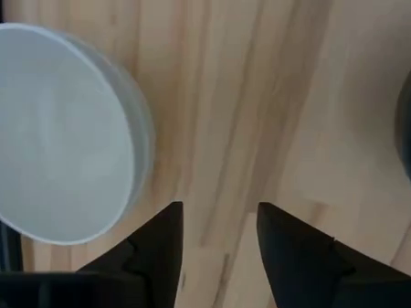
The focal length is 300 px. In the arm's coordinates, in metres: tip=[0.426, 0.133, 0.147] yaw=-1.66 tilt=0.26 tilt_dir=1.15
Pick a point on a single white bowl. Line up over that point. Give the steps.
Single white bowl: pixel (42, 137)
Spot straight below the gripper: (254, 144)
Error right in the image ≈ -0.172 m
Error up in the image ≈ 0.008 m
Image right, in the arm's axes = (cos(yaw), sin(yaw)) = (cos(-1.66), sin(-1.66)) = (-0.089, -0.996)
Image up, in the arm's axes = (-sin(yaw), cos(yaw)) = (0.996, -0.089)
Move = error right × image right + error up × image up = -0.172 × (-0.089, -0.996) + 0.008 × (0.996, -0.089) = (0.023, 0.171) m
Goal = tip + move = (0.426, 0.133) + (0.023, 0.171) = (0.449, 0.304) m
Length of the move = √(0.023² + 0.171²) = 0.173 m
Already lined up (within 0.02 m)? 0.173 ≥ 0.02, so no
